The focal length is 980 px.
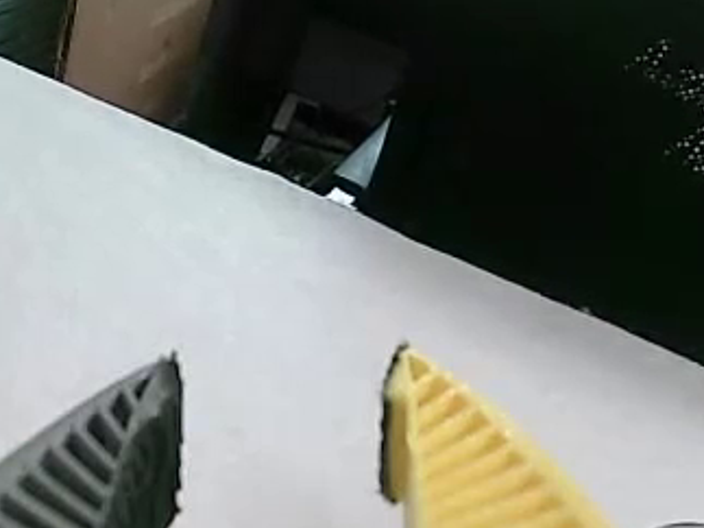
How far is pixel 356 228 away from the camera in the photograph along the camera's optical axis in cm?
53.4

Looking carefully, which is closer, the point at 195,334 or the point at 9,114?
the point at 195,334

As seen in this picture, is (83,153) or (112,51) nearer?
(83,153)

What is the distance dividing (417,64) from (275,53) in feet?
4.62

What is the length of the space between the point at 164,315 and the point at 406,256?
15.7cm

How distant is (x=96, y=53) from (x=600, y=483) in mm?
1078

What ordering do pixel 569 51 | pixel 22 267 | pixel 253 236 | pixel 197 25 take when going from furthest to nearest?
pixel 197 25
pixel 569 51
pixel 253 236
pixel 22 267

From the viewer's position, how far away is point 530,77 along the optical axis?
2.036 ft

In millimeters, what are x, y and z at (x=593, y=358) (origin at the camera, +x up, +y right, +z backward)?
(-46, 118, -505)

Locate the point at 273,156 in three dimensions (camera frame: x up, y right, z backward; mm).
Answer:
(219, -159, -1989)

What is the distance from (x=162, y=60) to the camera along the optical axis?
1587mm

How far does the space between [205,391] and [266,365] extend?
0.04 m

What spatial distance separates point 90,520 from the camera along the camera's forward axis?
0.312ft

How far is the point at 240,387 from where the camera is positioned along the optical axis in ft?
1.30

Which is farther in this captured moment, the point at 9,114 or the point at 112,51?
the point at 112,51

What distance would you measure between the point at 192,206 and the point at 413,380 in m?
0.38

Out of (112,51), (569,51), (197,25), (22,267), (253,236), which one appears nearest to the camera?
(22,267)

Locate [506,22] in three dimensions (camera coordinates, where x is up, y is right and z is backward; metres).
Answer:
(0.148, 0.095, -0.604)

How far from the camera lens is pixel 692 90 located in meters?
0.57

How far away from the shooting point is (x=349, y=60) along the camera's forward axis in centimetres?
202.3

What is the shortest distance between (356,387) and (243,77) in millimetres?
1702

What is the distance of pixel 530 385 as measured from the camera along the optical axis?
46.8cm

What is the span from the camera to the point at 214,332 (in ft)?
1.37
